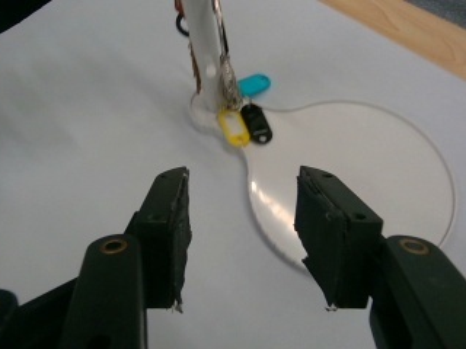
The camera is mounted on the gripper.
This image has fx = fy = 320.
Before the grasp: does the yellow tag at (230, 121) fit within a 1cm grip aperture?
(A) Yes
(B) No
B
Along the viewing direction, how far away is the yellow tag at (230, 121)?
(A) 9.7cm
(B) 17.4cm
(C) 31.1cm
C
